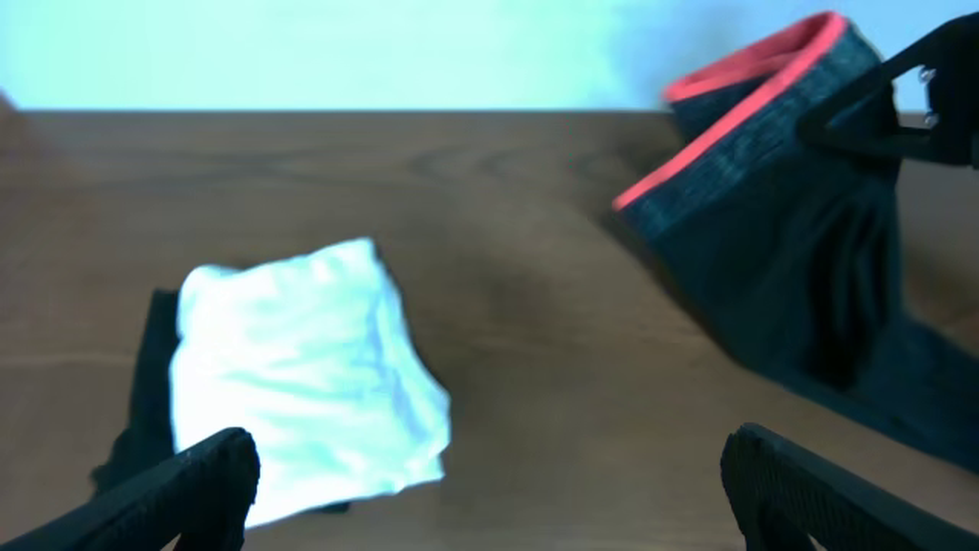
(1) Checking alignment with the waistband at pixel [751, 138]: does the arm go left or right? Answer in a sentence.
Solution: That's right.
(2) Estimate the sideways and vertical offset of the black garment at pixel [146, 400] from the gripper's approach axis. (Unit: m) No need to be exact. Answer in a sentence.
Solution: You'd move 0.28 metres left and 0.19 metres down.
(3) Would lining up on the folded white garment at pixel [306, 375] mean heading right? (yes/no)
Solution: no
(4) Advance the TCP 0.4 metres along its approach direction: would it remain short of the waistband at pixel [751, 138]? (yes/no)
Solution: no
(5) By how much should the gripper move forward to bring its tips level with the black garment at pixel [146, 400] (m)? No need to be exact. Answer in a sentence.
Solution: I'd say 0.24 metres.
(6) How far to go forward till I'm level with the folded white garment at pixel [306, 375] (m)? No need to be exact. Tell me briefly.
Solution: Close to 0.25 metres.
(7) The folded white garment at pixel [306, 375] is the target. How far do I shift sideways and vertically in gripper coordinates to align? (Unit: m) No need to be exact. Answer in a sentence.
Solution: Move 0.15 metres left and 0.18 metres down.
